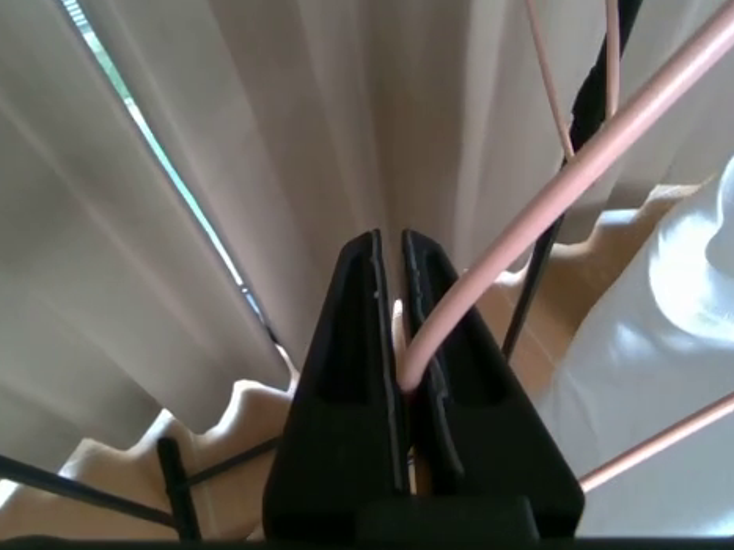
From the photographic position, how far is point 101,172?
1.858ft

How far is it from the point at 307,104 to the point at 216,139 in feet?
0.373

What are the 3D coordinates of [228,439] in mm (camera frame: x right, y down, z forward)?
(-311, 367, 1133)

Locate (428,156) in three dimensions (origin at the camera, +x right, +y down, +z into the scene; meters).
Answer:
(0.091, -0.179, 0.774)

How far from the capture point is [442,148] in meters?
0.772

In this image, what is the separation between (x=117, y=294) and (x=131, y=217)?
0.153 m

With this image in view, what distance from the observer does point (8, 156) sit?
511 mm

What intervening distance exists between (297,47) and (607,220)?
42.36 inches

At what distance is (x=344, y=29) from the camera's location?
55.1 cm

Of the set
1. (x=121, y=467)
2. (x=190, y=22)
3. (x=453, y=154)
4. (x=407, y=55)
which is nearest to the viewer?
(x=190, y=22)

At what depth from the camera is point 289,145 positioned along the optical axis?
0.653 m

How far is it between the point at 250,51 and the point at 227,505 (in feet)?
2.952

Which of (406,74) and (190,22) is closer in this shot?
(190,22)

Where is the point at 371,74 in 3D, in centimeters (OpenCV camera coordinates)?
(0.5, -24.2, 61.7)

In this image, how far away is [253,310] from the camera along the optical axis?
89.3 cm

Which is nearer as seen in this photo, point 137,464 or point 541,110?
point 541,110

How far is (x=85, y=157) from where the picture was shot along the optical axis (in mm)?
546

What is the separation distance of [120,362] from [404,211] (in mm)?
536

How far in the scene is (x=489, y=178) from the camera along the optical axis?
890 mm

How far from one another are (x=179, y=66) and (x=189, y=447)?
0.896m

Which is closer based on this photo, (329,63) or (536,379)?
(329,63)

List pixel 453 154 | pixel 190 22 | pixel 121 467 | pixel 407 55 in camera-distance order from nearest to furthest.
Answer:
pixel 190 22, pixel 407 55, pixel 453 154, pixel 121 467

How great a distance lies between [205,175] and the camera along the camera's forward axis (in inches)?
23.41
